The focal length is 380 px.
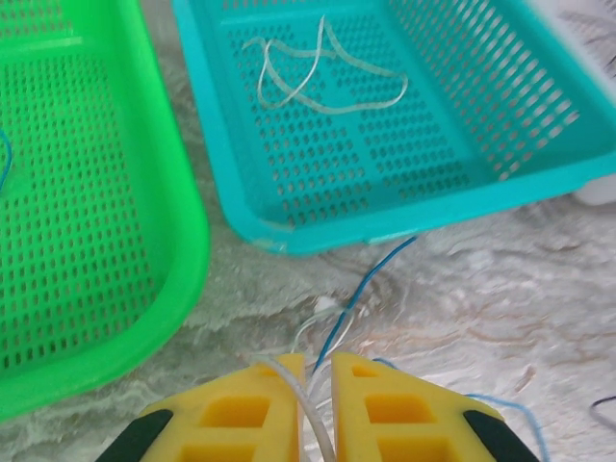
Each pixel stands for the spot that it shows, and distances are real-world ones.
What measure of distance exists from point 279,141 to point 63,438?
0.854ft

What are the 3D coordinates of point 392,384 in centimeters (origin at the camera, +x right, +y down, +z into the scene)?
(1.5, 2.9, 7.2)

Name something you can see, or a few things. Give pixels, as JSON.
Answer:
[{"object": "blue strand", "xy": [361, 289]}]

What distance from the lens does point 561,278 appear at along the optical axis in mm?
303

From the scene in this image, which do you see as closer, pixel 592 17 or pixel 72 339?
pixel 72 339

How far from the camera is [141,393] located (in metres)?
0.238

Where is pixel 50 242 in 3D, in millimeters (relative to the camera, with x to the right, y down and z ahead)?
(-190, 8, 270)

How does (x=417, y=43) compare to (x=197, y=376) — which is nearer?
(x=197, y=376)

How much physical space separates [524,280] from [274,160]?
22.6 centimetres

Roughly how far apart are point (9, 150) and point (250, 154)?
0.191m

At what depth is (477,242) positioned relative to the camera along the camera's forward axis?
311 mm

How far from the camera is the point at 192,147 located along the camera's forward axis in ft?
1.055

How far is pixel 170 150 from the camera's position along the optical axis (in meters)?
0.204

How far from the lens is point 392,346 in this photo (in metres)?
0.266

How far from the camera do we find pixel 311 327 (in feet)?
0.874

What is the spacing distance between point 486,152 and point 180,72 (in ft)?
0.967

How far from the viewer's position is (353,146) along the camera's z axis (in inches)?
13.33

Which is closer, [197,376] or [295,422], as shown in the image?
[295,422]
